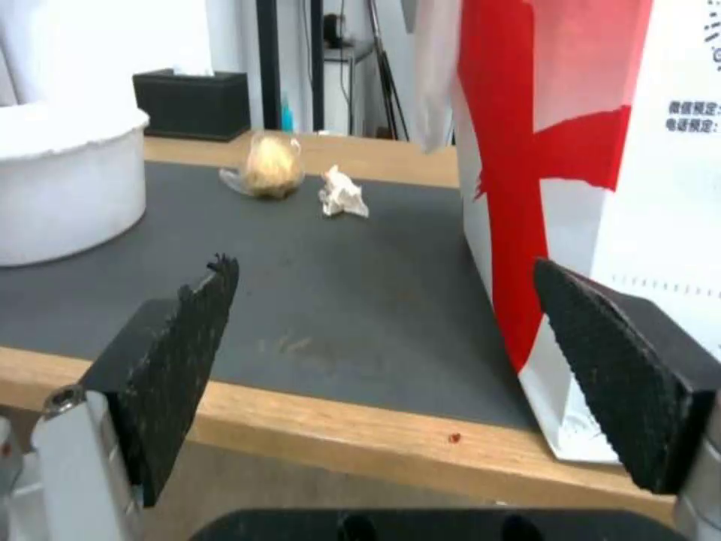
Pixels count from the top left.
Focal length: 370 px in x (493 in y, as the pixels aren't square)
[request] camera to pixel (605, 472) distance pls
Give it in m. A rough figure will do.
[reply] 0.23 metres
[request] What's nearer the camera in this picture, the white bowl located at (68, 179) or the tote located at (601, 187)?
[reply] the tote
[request] Between pixel (586, 443) and the tan knotted bag located at (267, 172), which is further from where the shot was taken?
[reply] the tan knotted bag located at (267, 172)
[request] From the camera, how far is pixel (345, 318) in m? A rough figure will do.
[reply] 0.34 metres
[request] Identify the one closer to the camera: the tissue located at (344, 194) or pixel (218, 400).
[reply] pixel (218, 400)
[request] At what distance from the camera does pixel (359, 95) appear in m? A rough figure will do.
[reply] 2.24 metres
[request] Pixel (602, 448) nearer to the lens than pixel (277, 39)? Write 1 for yes and 0 for no.
[reply] 1
[request] Determine the distance from the tote located at (601, 187) to the tissue located at (344, 194). Give it in m. A rough figure will do.
[reply] 0.36 metres
